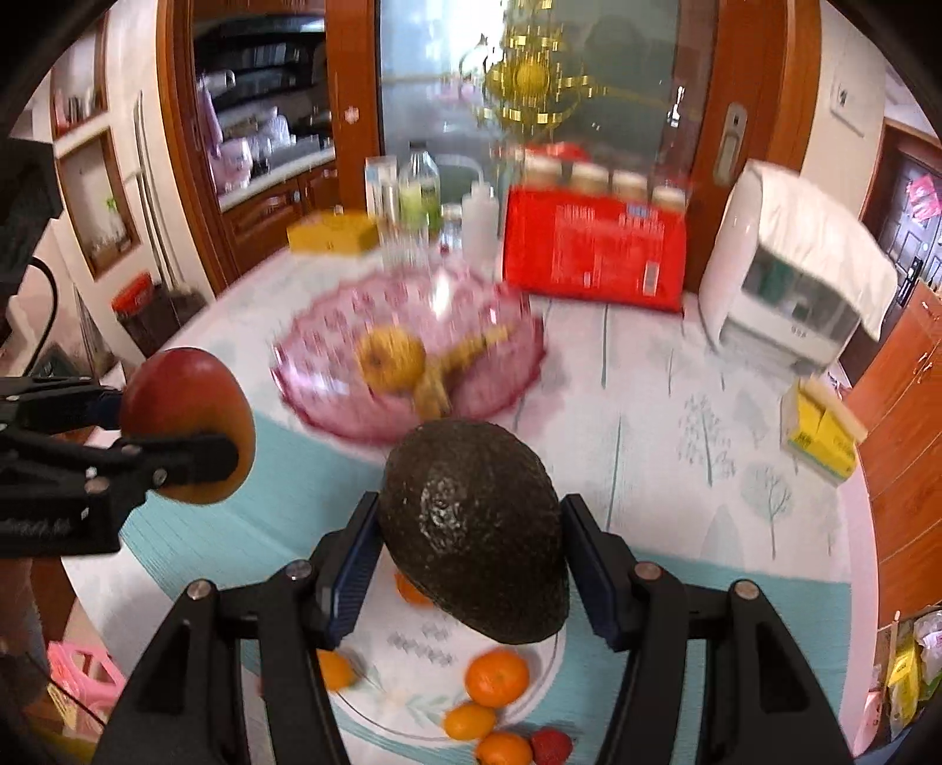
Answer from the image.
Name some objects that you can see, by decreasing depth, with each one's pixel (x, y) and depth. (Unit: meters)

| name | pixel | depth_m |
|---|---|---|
| yellow box | [352, 233] | 0.563 |
| clear drinking glass | [402, 247] | 0.544 |
| clear green bottle | [419, 182] | 0.539 |
| white plastic bottle | [480, 207] | 0.517 |
| red plastic package | [558, 242] | 0.448 |
| pink glass bowl | [315, 371] | 0.354 |
| yellow round fruit | [391, 359] | 0.339 |
| small orange fruit | [407, 590] | 0.230 |
| small orange fruit | [338, 674] | 0.188 |
| small orange fruit | [497, 678] | 0.186 |

